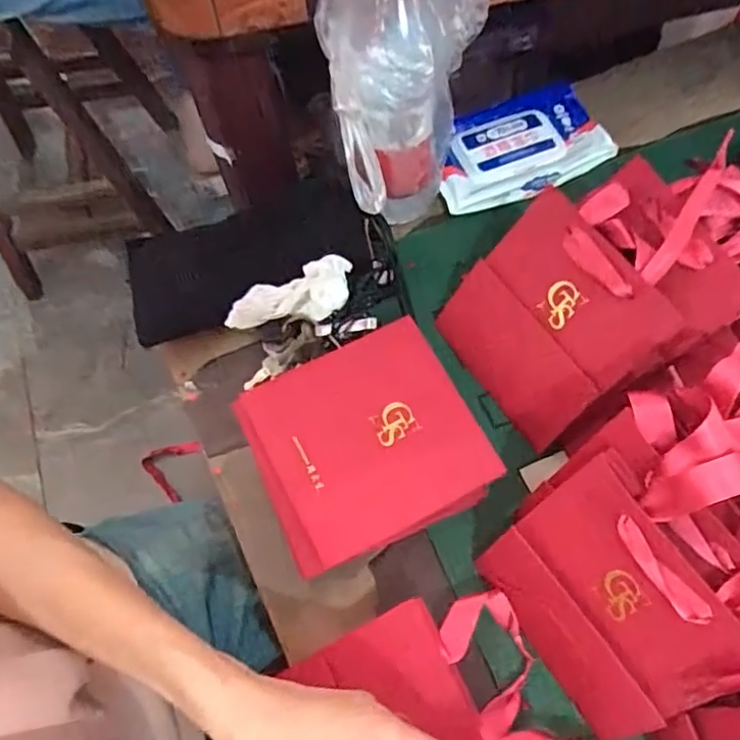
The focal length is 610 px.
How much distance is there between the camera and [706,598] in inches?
11.56

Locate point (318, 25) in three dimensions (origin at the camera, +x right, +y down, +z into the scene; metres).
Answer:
(-0.030, -0.220, 0.431)

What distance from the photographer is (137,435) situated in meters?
1.013

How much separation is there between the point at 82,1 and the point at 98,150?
21.8 centimetres

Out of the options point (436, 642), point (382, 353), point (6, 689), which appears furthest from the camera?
point (382, 353)

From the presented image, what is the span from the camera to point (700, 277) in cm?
40.3

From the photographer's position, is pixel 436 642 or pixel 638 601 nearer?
pixel 638 601

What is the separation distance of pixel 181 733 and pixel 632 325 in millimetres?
428

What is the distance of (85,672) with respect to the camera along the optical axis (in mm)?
355

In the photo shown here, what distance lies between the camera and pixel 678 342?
40.4 cm

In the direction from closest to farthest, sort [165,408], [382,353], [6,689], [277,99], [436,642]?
1. [6,689]
2. [436,642]
3. [382,353]
4. [277,99]
5. [165,408]

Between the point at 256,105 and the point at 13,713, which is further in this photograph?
the point at 256,105

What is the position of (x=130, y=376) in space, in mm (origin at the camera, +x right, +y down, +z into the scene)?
(-384, 19, 1026)

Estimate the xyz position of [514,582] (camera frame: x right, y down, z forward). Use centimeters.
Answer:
(9.6, 14.1, 37.8)

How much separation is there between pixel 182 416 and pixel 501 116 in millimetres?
681

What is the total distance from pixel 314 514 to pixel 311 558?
0.098 ft

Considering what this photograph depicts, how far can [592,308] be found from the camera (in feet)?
1.383

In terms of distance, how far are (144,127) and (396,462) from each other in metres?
1.076

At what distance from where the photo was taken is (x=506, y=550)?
0.378 m

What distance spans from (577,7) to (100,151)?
28.10 inches

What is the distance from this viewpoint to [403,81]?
1.356ft

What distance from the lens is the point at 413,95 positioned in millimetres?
420

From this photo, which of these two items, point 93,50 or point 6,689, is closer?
point 6,689
